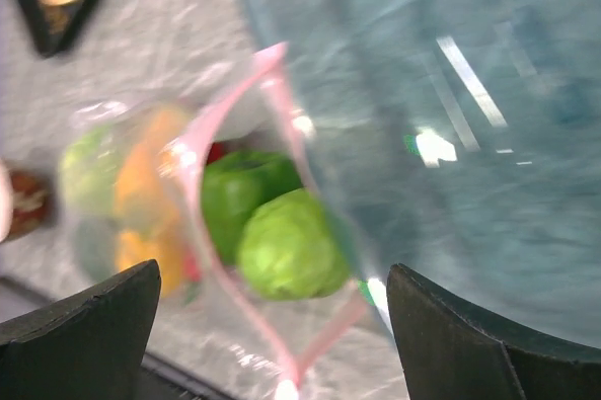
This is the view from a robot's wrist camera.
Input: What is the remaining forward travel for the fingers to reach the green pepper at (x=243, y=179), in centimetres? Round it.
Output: 12cm
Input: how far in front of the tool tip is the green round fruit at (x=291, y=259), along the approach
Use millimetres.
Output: 48mm
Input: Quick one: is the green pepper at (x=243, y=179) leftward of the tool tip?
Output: yep
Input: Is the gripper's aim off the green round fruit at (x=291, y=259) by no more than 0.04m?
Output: nope
